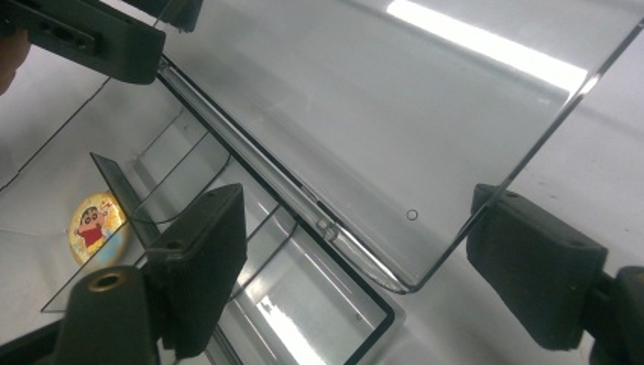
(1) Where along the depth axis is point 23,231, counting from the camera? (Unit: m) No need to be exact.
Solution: 0.22 meters
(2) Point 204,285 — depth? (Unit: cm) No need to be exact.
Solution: 7 centimeters
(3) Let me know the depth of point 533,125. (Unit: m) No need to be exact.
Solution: 0.14 meters
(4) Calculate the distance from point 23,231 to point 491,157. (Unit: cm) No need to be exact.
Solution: 29 centimeters
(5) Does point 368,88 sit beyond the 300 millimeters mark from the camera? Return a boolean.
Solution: false
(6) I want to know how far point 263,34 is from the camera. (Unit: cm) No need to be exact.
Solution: 21 centimeters
